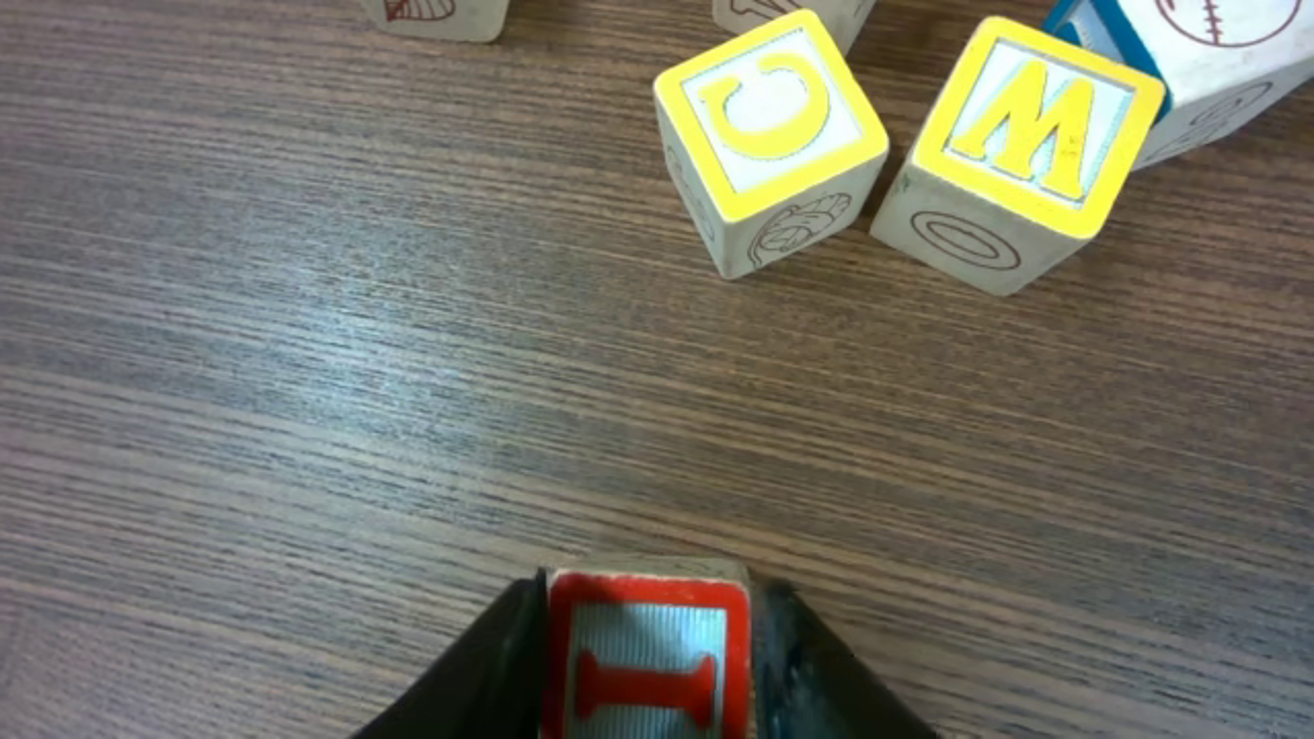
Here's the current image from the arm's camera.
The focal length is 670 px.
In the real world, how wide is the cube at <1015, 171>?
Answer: 30 mm
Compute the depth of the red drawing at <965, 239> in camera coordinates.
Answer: 114 mm
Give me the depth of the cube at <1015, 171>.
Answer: 101 mm
